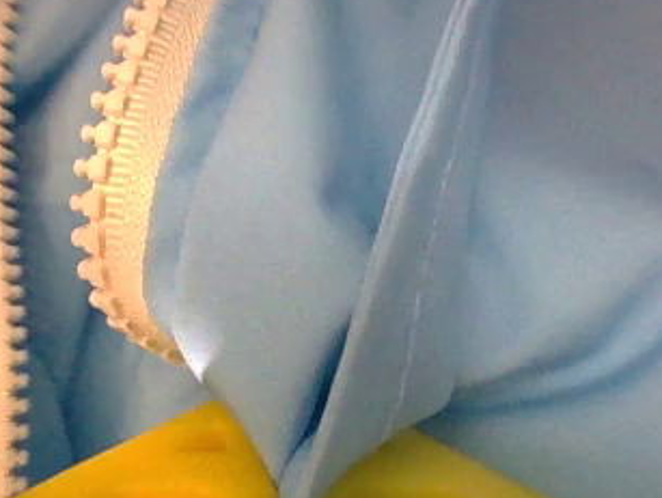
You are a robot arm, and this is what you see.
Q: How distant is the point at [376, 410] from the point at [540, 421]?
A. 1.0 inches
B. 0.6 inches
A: A
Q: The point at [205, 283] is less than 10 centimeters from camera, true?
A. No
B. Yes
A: B
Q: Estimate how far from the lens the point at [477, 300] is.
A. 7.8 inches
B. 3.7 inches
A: B
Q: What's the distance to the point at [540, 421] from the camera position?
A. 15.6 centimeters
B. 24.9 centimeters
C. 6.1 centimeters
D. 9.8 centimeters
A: D
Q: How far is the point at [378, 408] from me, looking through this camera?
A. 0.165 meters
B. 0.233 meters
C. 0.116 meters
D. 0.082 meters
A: D
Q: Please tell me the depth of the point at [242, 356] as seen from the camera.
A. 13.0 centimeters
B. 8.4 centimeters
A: B
